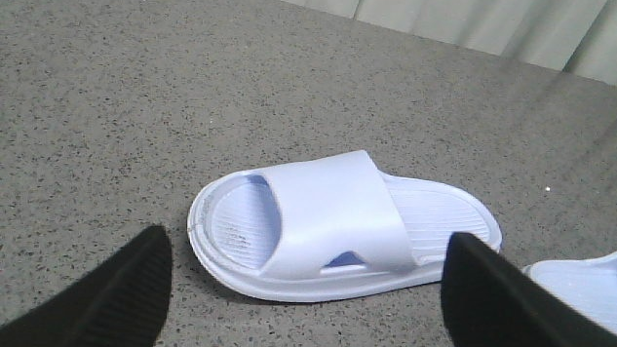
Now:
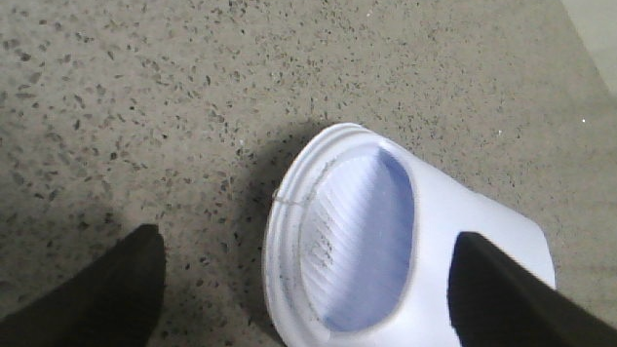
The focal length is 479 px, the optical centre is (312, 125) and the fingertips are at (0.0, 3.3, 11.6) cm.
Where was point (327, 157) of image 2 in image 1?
[204, 197]
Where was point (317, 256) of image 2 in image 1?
[234, 244]
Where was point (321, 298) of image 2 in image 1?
[250, 261]
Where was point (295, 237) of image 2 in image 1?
[205, 237]
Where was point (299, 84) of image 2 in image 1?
[186, 180]
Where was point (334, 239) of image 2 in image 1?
[244, 233]
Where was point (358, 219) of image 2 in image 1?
[257, 218]
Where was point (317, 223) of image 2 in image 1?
[224, 230]
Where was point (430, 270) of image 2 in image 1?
[291, 212]
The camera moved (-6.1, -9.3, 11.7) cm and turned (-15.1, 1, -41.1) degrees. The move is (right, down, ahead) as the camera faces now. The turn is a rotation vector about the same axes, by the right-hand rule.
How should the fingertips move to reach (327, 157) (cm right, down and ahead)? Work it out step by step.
Match in image 1: (204, 197)
Lens distortion: small
With the camera's turn undone = (204, 197) rotated by (15.1, -1, 41.1) degrees = (217, -13)
Shift in y = -13 - 157 = -170 px
Pixels from centre = -13 - 125 = -138 px
Depth = (focal length * move down - pixels from centre * move ahead) / shift = (479 * (-9.3) - (-138) * 11.7) / (-170) = (-4454.7 - (-1614.6)) / (-170) = -2840.1 / (-170) = 16.7 cm
Right of the camera = (x - centre x) * depth / focal length = (327 - 312) * 16.7 / 479 = 0.5 cm
Down from the camera = (y - centre y) * depth / focal length = (157 - 125) * 16.7 / 479 = 1.1 cm
Offset = (right, down, depth) - fingertips = (0.5, 1.1, 16.7) - (0.0, 3.3, 11.6) = (0.5, -2.2, 5.1) cm
Is that point where the fingertips would close? no
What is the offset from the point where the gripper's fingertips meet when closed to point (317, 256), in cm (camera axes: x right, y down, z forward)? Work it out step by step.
Match in image 1: (234, 244)
Lens distortion: small
With the camera's turn undone = (234, 244) rotated by (15.1, -1, 41.1) degrees = (212, 44)
Shift in y = 44 - 256 = -212 px
Pixels from centre = 44 - 125 = -81 px
Depth = (focal length * move down - pixels from centre * move ahead) / shift = (479 * (-9.3) - (-81) * 11.7) / (-212) = (-4454.7 - (-947.7)) / (-212) = -3507 / (-212) = 16.5 cm
Right of the camera = (x - centre x) * depth / focal length = (317 - 312) * 16.5 / 479 = 0.2 cm
Down from the camera = (y - centre y) * depth / focal length = (256 - 125) * 16.5 / 479 = 4.5 cm
Offset = (right, down, depth) - fingertips = (0.2, 4.5, 16.5) - (0.0, 3.3, 11.6) = (0.2, 1.2, 4.9) cm
Is that point where the fingertips would close? no
